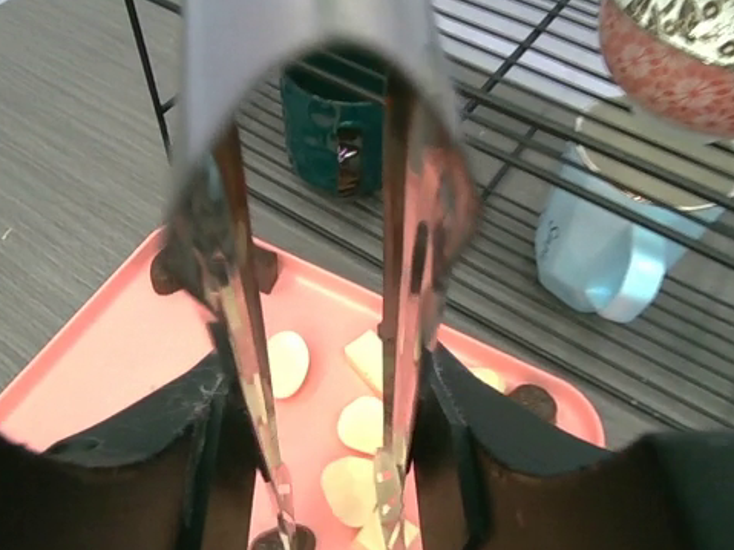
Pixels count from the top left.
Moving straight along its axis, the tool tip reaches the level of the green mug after 22cm.
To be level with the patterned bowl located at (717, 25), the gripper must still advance 20cm.
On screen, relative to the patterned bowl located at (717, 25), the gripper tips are lower.
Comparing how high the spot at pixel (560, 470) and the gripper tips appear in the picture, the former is lower.
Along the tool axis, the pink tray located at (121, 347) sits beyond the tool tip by 12cm.
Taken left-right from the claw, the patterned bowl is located 18cm right.
